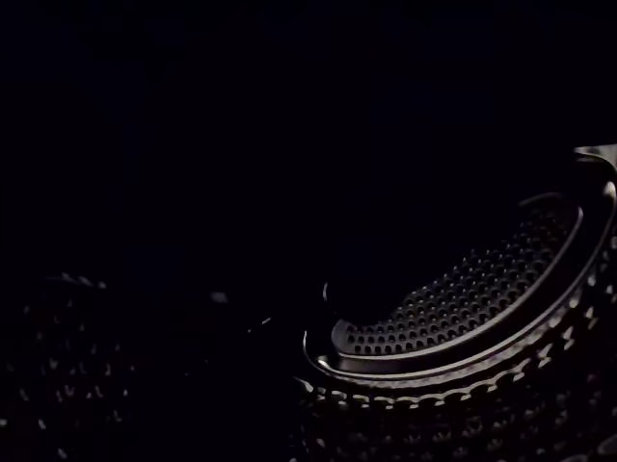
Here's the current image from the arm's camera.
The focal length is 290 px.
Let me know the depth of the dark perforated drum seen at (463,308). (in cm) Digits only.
42.7
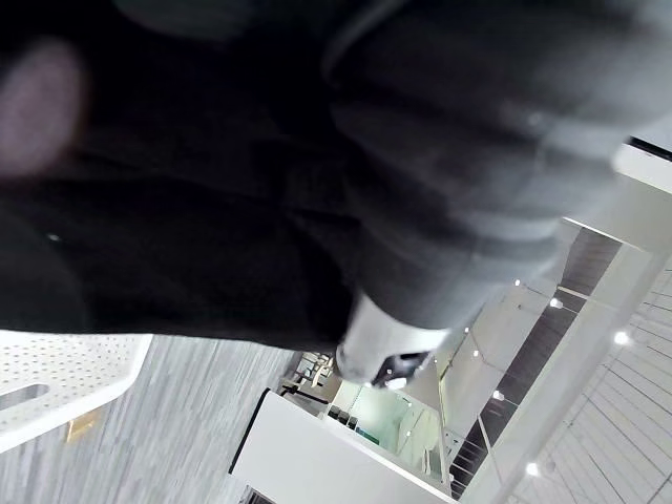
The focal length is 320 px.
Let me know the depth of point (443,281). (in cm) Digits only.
6.8
